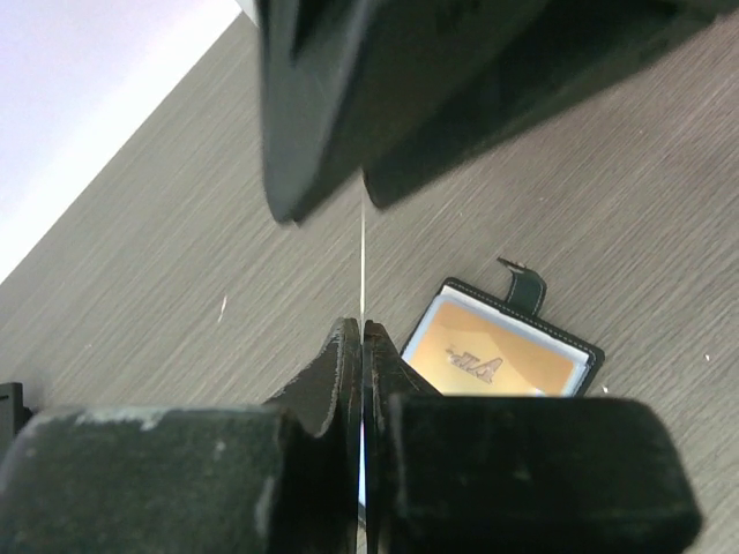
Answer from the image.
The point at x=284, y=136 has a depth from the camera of 9 centimetres.
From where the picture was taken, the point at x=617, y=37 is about 7 centimetres away.
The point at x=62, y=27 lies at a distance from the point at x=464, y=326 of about 56 centimetres.
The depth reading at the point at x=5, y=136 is 53 centimetres.
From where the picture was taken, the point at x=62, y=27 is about 50 centimetres away.
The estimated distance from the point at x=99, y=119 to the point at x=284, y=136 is 61 centimetres.
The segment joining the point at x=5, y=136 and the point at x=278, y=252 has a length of 42 centimetres.
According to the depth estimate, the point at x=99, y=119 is 58 centimetres from the camera.
